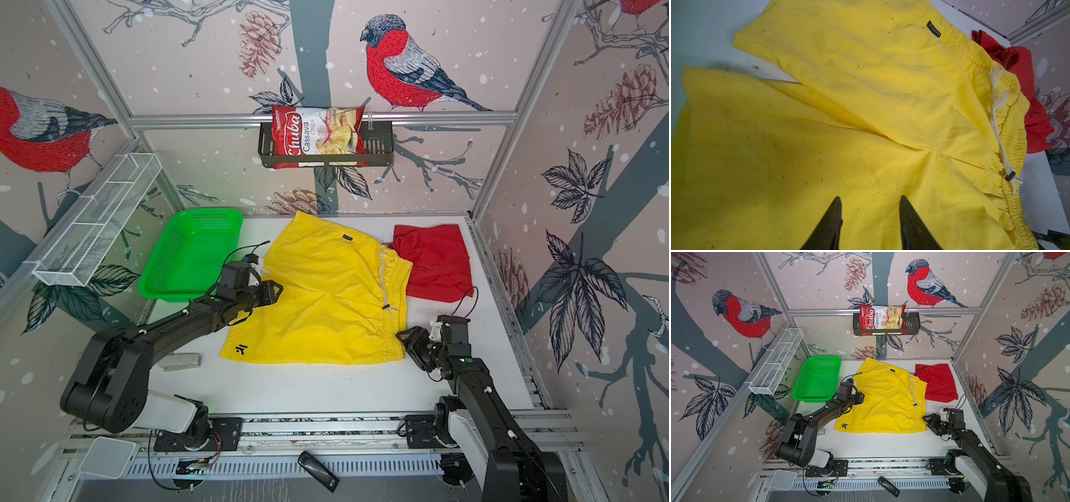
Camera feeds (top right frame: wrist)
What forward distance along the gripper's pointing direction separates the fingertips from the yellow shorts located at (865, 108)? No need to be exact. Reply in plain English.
Along where the gripper points, the separation between its tips and the yellow shorts located at (865, 108) is 11 centimeters.
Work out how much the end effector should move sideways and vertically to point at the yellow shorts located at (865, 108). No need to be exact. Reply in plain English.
Along its own axes, the gripper should go toward the yellow shorts located at (865, 108) by 0 centimeters to the left and 2 centimeters up.
